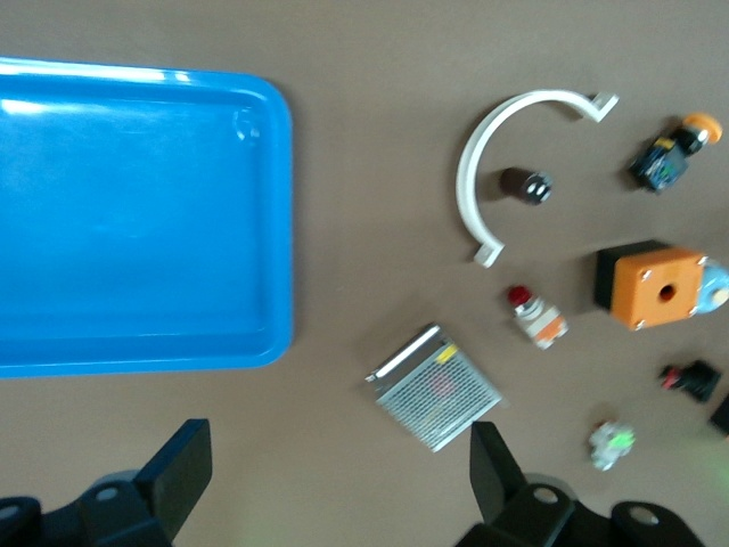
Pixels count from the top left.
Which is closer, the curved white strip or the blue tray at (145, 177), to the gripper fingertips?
The blue tray
